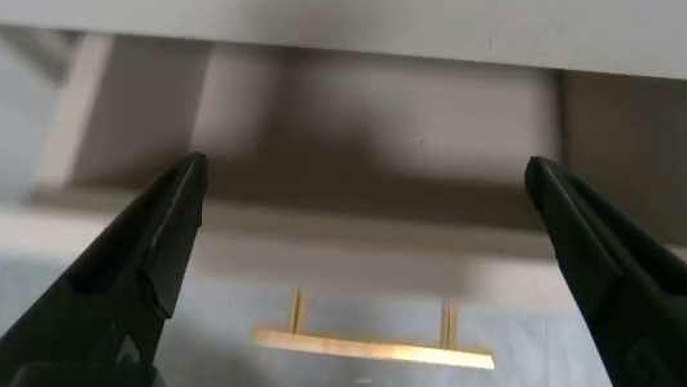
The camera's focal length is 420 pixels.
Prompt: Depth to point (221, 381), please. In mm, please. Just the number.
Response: 656

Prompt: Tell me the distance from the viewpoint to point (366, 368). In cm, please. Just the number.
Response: 65.4

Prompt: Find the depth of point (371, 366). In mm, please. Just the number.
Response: 654

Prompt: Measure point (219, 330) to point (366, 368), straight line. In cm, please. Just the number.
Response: 23.8

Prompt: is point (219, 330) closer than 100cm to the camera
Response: Yes.

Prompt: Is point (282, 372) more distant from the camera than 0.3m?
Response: Yes.

